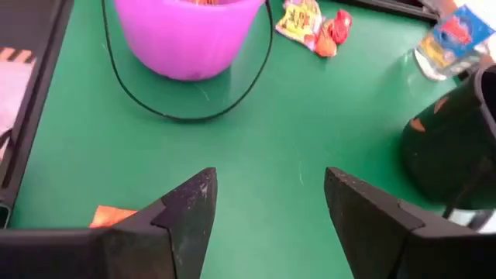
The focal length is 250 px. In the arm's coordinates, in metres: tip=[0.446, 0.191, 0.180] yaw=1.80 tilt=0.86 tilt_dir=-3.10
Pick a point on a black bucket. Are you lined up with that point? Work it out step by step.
Black bucket: pixel (448, 140)
Where the gripper would land if it went straight down: (218, 233)
Offset right in the image ~ 0.257 m
Offset up in the image ~ 0.102 m
Image right, in the arm's axes = (cos(yaw), sin(yaw)) = (cos(1.80), sin(1.80)) = (-0.227, 0.974)
Image up, in the arm's axes = (-sin(yaw), cos(yaw)) = (-0.974, -0.227)
Move = offset right * image right + offset up * image up = 0.257 * (-0.227, 0.974) + 0.102 * (-0.974, -0.227) = (-0.158, 0.227) m
Target = tip + move = (0.446, 0.191) + (-0.158, 0.227) = (0.288, 0.418) m
Distance to move = sqrt((-0.158)**2 + 0.227**2) = 0.277 m
Lined up (within 0.02 m)? 0.277 >= 0.02, so no
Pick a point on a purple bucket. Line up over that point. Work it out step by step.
Purple bucket: pixel (184, 36)
Where the gripper would land if it went straight down: (218, 233)
Offset right in the image ~ -0.055 m
Offset up in the image ~ 0.163 m
Image right, in the arm's axes = (cos(yaw), sin(yaw)) = (cos(1.80), sin(1.80)) = (-0.227, 0.974)
Image up, in the arm's axes = (-sin(yaw), cos(yaw)) = (-0.974, -0.227)
Move = offset right * image right + offset up * image up = -0.055 * (-0.227, 0.974) + 0.163 * (-0.974, -0.227) = (-0.146, -0.091) m
Target = tip + move = (0.446, 0.191) + (-0.146, -0.091) = (0.300, 0.100) m
Distance to move = sqrt((-0.146)**2 + (-0.091)**2) = 0.172 m
Already lined up (within 0.02 m)? 0.172 >= 0.02, so no
